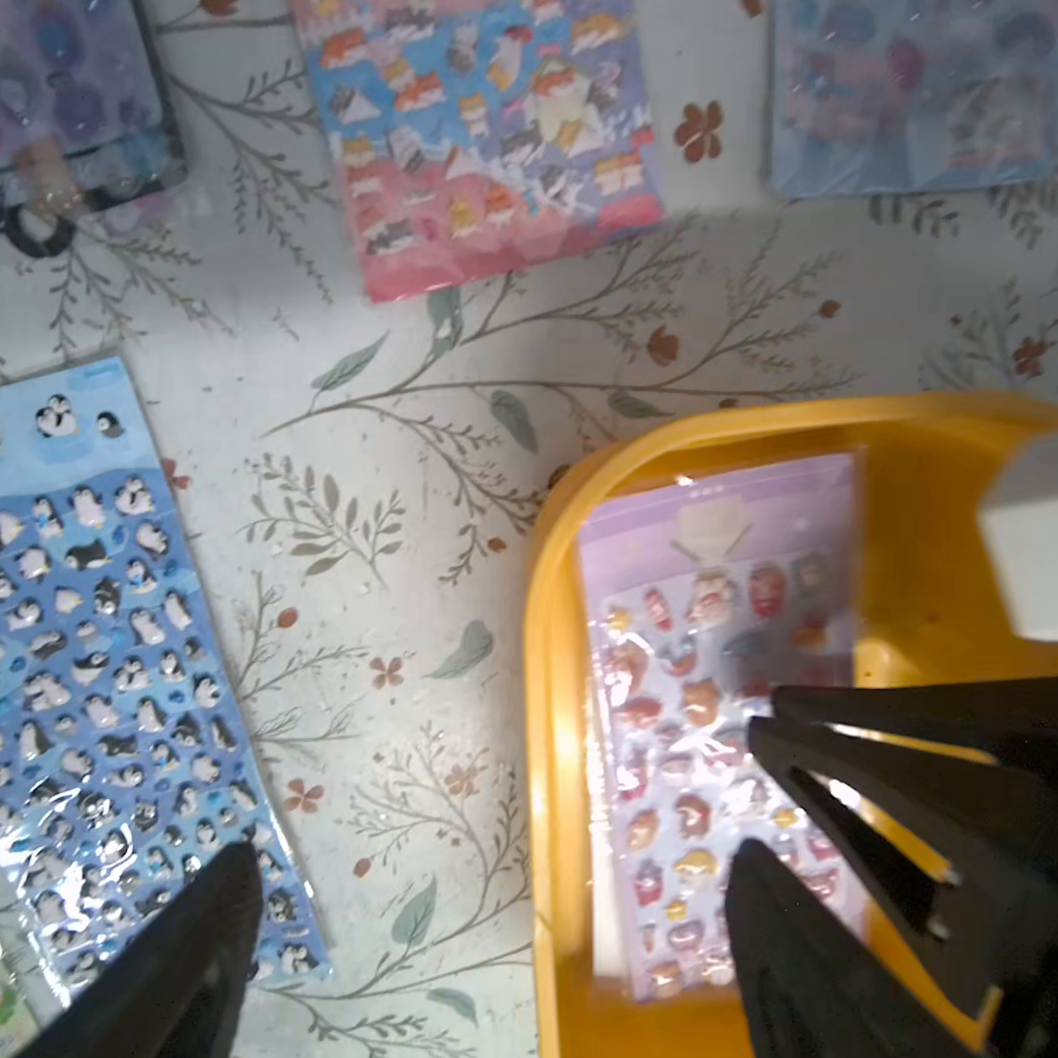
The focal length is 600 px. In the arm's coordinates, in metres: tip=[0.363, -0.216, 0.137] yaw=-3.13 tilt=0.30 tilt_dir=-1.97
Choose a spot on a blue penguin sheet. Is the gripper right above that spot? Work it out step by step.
Blue penguin sheet: pixel (1, 499)
Where the gripper would land: (448, 620)
Offset right in the image ≈ -0.139 m
Offset up in the image ≈ 0.044 m
Image right, in the arm's axes = (cos(yaw), sin(yaw)) = (cos(-3.13), sin(-3.13)) = (-1.000, -0.012)
Image up, in the arm's axes = (-sin(yaw), cos(yaw)) = (0.012, -1.000)
Move = offset right × image right + offset up × image up = -0.139 × (-1.000, -0.012) + 0.044 × (0.012, -1.000) = (0.140, -0.042) m
Target = tip + move = (0.363, -0.216) + (0.140, -0.042) = (0.503, -0.258) m
Length of the move = √(0.140² + (-0.042)²) = 0.146 m
Lined up (within 0.02 m)? 0.146 ≥ 0.02, so no
